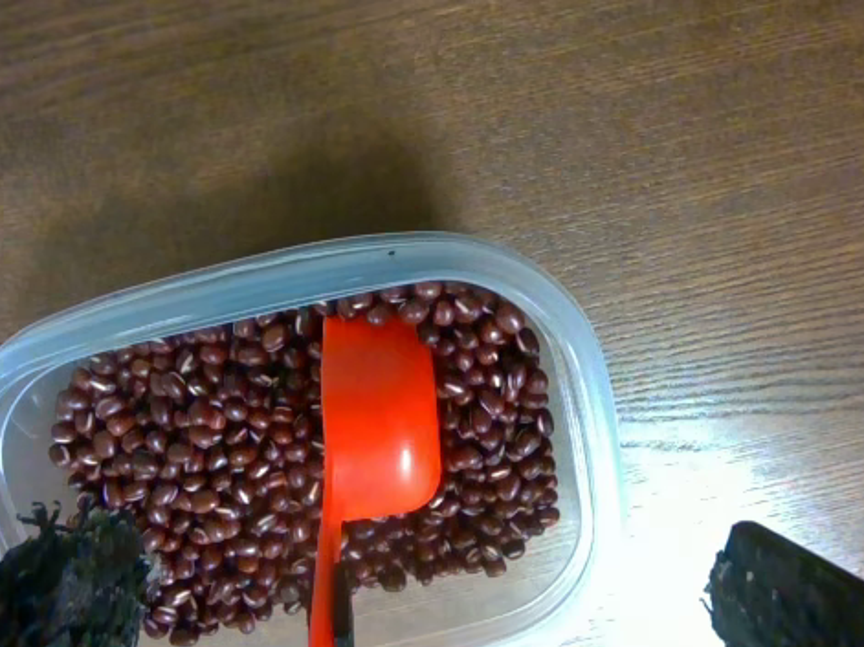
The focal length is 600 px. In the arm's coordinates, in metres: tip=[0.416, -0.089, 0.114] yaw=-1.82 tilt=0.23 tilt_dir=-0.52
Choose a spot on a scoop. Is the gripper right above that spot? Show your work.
Scoop: pixel (380, 427)
Where the gripper would land: (425, 422)
Offset right in the image ≈ -0.011 m
Offset up in the image ≈ 0.000 m
Image right, in the arm's axes = (cos(yaw), sin(yaw)) = (cos(-1.82), sin(-1.82)) = (-0.247, -0.969)
Image up, in the arm's axes = (-sin(yaw), cos(yaw)) = (0.969, -0.247)
Move = offset right × image right + offset up × image up = -0.011 × (-0.247, -0.969) + 0.000 × (0.969, -0.247) = (0.003, 0.011) m
Goal = tip + move = (0.416, -0.089) + (0.003, 0.011) = (0.419, -0.078) m
Distance to move = √(0.003² + 0.011²) = 0.011 m
Lined up (within 0.02 m)? 0.011 < 0.02, so yes
